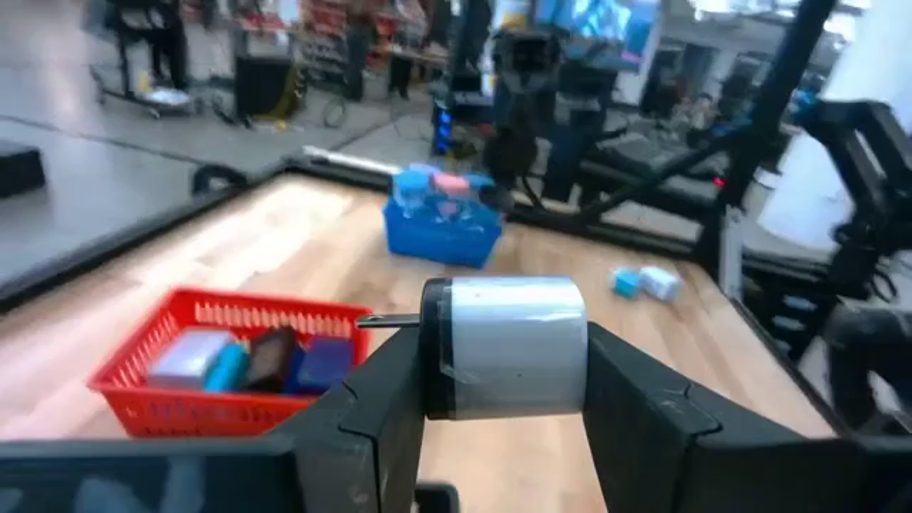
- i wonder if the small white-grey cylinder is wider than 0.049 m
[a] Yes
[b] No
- b
